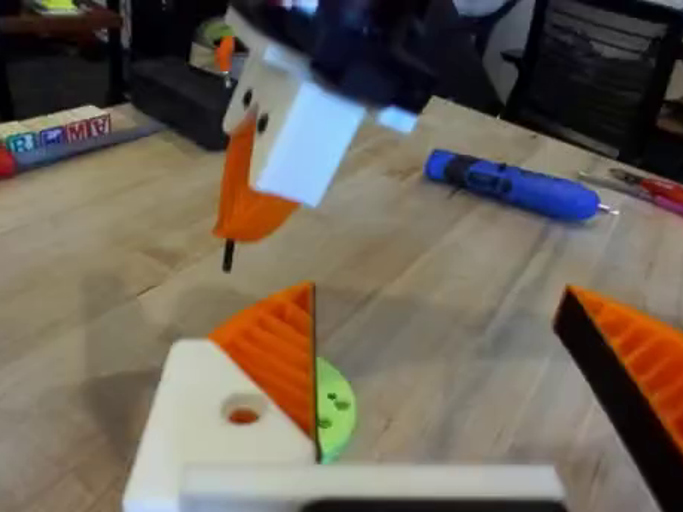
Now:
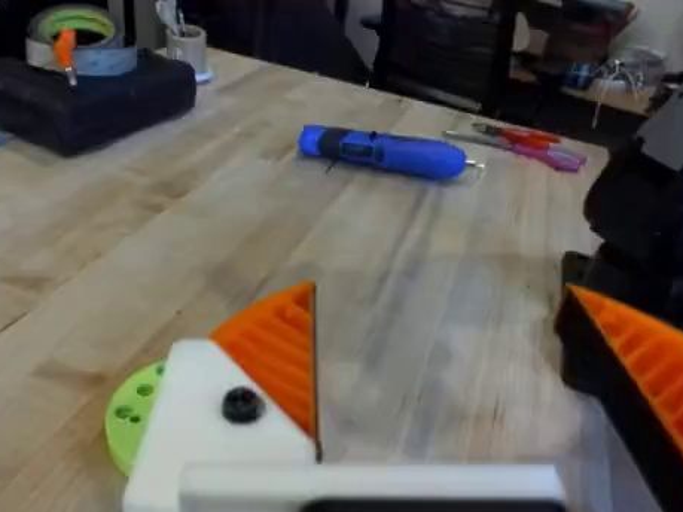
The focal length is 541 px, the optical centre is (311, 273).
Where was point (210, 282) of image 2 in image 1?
[323, 284]
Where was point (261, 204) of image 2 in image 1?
[380, 219]
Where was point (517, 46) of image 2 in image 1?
[670, 95]
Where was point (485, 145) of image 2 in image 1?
[622, 192]
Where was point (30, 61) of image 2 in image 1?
[192, 62]
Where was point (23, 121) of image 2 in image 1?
[178, 114]
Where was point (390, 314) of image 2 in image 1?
[497, 346]
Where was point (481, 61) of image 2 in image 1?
[627, 106]
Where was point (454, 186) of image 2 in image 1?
[582, 229]
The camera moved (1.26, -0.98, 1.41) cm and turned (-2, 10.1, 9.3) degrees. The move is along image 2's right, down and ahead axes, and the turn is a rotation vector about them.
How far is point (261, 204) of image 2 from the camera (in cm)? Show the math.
Same point in image 1: (380, 219)
Lens distortion: small
Without the rotation = (380, 219) rotated by (2, -10.1, -9.3) degrees = (274, 198)
Parallax in x = 274 - 261 = 13 px
Pixels from centre = 274 - 311 = -37 px
Depth = (focal length * move right - pixels from centre * move ahead) / parallax = (541 * 1.26 - (-37) * 1.41) / 13 = (681.66 - (-52.17)) / 13 = 733.83 / 13 = 56.4 cm
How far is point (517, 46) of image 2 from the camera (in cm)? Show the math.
Same point in image 1: (670, 95)
Lens distortion: small
Without the rotation = (670, 95) rotated by (2, -10.1, -9.3) degrees = (519, 46)
Parallax in x = 519 - 517 = 2 px, too small to triangulate
Depth by eye ~ 192.4 cm
